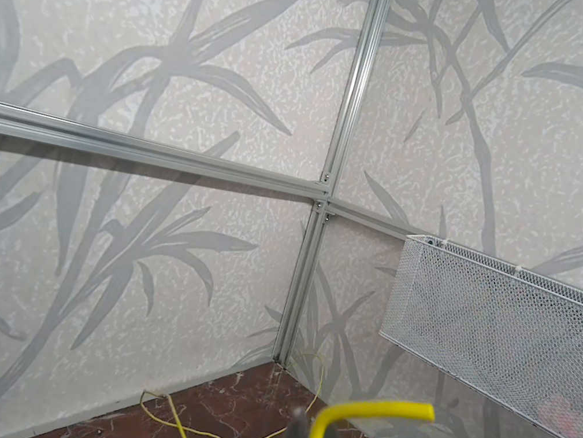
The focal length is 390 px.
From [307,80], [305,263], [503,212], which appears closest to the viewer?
[503,212]

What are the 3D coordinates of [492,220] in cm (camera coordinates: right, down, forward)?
(36.7, 0.2, 68.5)

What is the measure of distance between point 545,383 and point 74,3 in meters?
0.826

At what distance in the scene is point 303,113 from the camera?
80.4 centimetres

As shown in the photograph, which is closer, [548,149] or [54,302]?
[54,302]

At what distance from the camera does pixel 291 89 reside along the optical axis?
0.763 metres

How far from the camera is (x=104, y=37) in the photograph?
0.509 metres

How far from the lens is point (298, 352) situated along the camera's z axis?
3.100 ft

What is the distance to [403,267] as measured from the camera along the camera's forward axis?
684mm

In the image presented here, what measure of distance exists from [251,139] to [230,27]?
0.177 metres

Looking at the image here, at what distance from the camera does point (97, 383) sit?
639 millimetres

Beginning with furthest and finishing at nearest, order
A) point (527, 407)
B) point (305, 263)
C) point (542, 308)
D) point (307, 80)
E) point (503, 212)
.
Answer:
point (305, 263)
point (307, 80)
point (503, 212)
point (542, 308)
point (527, 407)

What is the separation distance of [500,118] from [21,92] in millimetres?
725

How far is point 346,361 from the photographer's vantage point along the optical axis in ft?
2.815

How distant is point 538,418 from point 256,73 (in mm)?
664

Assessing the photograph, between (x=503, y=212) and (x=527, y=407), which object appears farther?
(x=503, y=212)

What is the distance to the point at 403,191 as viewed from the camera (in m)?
0.800

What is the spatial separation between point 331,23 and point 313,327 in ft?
2.049

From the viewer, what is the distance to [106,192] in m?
0.567

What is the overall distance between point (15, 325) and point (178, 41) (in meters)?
0.421

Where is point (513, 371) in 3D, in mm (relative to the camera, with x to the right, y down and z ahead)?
(373, 238, 626)

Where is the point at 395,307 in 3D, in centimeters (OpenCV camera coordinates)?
(19.0, 14.9, 69.2)

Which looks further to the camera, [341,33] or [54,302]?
[341,33]
